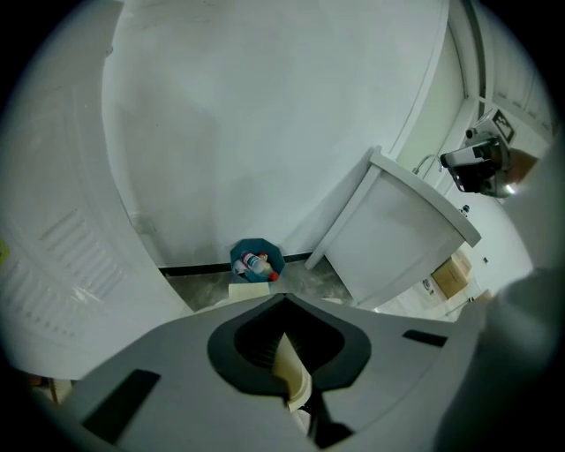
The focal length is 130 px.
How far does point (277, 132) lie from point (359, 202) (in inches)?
18.27

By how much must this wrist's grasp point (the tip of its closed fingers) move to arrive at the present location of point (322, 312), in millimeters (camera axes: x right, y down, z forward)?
(17, -1, -39)

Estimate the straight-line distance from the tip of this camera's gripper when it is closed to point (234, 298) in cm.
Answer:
25.2

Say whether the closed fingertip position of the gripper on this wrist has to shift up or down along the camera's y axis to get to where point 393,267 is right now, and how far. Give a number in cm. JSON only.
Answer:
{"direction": "down", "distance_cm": 11.5}

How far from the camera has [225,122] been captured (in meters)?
0.26

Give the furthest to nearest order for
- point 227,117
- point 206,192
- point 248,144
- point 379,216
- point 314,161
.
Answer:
point 379,216 → point 314,161 → point 206,192 → point 248,144 → point 227,117

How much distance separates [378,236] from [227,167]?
641 mm

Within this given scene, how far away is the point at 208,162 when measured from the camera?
1.041ft

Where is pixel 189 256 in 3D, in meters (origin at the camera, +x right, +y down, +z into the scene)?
(-0.425, 0.136, 0.537)

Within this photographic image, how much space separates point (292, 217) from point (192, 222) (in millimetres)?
408

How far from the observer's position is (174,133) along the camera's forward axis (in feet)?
0.75

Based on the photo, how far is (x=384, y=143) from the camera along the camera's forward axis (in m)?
0.45

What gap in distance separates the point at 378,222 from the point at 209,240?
0.73 m

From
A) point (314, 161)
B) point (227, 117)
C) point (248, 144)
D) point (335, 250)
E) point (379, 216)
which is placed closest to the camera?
point (227, 117)

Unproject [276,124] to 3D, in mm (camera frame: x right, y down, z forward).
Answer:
(-13, -276, 308)

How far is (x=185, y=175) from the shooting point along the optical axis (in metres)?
0.31

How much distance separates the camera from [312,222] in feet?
2.20

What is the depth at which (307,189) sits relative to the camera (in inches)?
20.05

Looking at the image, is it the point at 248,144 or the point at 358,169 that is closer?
the point at 248,144

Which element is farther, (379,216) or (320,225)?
(320,225)

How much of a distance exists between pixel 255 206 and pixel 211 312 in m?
0.43

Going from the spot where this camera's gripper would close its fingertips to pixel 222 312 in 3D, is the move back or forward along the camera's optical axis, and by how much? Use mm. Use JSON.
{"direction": "back", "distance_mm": 40}

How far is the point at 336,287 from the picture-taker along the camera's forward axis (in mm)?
825

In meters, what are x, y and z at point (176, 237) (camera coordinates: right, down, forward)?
(-0.410, 0.043, 0.440)

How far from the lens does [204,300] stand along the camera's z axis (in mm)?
577

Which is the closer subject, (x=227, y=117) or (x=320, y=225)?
(x=227, y=117)

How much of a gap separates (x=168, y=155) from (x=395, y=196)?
0.78m
